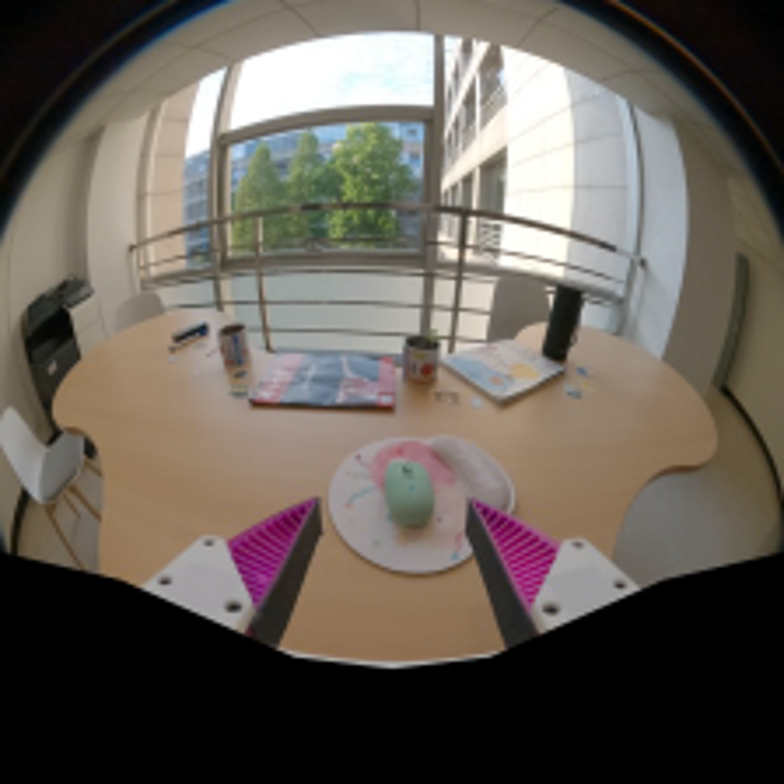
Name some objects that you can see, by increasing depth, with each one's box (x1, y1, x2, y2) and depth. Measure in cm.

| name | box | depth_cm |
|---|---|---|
| white round plate | [329, 438, 472, 574] | 38.3 |
| white computer mouse | [427, 434, 514, 514] | 39.1 |
| tin can | [402, 336, 441, 385] | 58.3 |
| red gray magazine | [248, 354, 396, 410] | 61.0 |
| tin can | [217, 322, 248, 368] | 63.0 |
| black cylindrical bottle | [542, 287, 584, 360] | 68.9 |
| white chair | [486, 276, 550, 343] | 141.1 |

